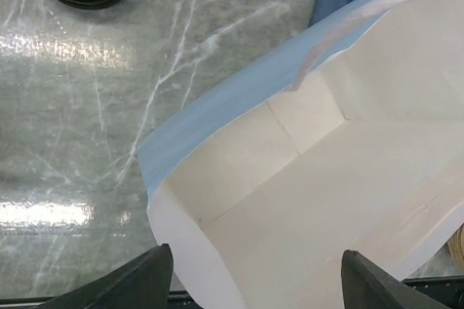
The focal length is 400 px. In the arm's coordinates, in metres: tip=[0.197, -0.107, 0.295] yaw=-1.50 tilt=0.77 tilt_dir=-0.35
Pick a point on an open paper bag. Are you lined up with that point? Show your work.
Open paper bag: pixel (376, 165)
Where the gripper would land if it went straight down: (166, 175)
Offset right in the image ≈ 0.143 m
Offset up in the image ≈ 0.020 m
Image right, in the arm's axes = (cos(yaw), sin(yaw)) = (cos(-1.50), sin(-1.50)) = (0.071, -0.997)
Image up, in the arm's axes = (-sin(yaw), cos(yaw)) = (0.997, 0.071)
Move = offset right × image right + offset up × image up = 0.143 × (0.071, -0.997) + 0.020 × (0.997, 0.071) = (0.030, -0.141) m
Target = tip + move = (0.197, -0.107) + (0.030, -0.141) = (0.227, -0.248) m
Length of the move = √(0.030² + (-0.141)²) = 0.144 m
Lined up (within 0.02 m)? 0.144 ≥ 0.02, so no
